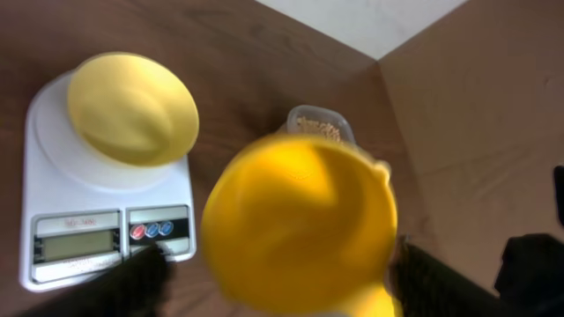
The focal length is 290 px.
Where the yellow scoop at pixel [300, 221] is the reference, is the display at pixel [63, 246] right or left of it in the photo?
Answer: left
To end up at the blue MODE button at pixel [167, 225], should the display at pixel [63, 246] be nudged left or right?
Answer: right
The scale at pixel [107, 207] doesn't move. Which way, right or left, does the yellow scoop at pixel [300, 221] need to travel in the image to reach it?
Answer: left
